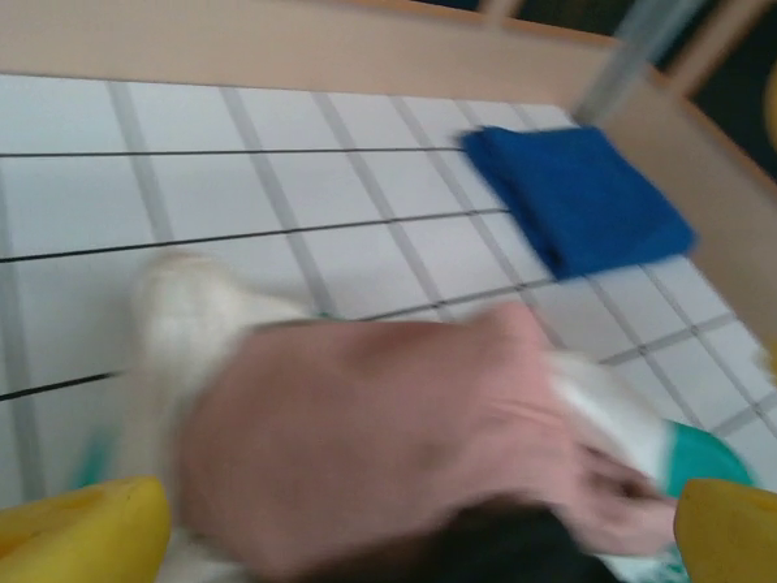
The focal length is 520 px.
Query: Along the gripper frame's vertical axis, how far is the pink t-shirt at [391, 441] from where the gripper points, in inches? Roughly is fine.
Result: down by 2 inches
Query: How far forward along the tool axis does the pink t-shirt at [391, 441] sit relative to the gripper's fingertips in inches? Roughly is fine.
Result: approximately 3 inches
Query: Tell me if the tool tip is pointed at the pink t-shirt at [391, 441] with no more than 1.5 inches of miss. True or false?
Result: false
